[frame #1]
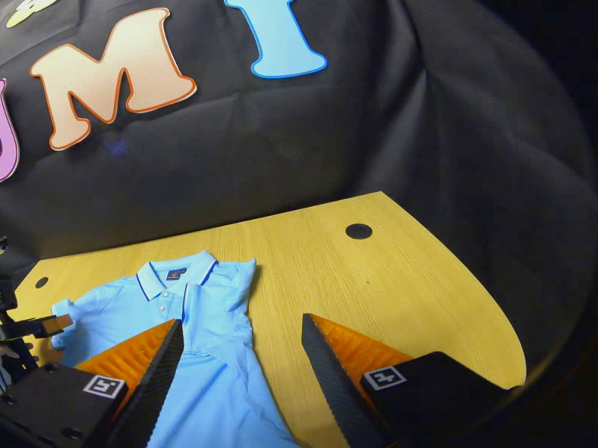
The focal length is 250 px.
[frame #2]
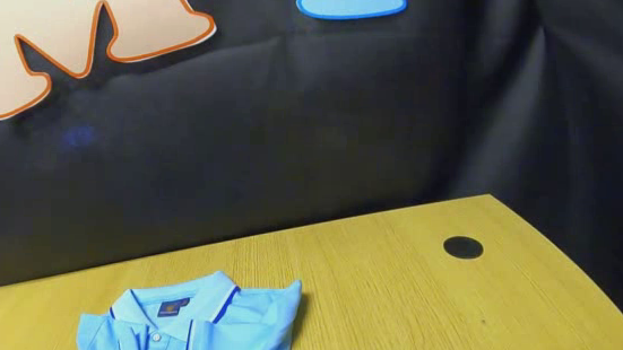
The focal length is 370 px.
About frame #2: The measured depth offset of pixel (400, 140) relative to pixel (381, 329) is 24.0 centimetres.
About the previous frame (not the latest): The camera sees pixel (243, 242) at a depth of 48.1 centimetres.
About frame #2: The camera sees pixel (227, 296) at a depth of 36.8 centimetres.
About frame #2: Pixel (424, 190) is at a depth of 59.3 centimetres.
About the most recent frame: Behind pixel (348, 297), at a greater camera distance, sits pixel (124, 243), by 12.4 centimetres.
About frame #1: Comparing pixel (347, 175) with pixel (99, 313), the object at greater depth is pixel (347, 175).
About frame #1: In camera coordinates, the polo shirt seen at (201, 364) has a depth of 24.5 centimetres.
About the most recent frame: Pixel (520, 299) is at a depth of 32.9 centimetres.
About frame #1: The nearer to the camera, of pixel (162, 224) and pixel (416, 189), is pixel (162, 224).
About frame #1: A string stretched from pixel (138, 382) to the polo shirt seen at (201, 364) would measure 23.7 centimetres.
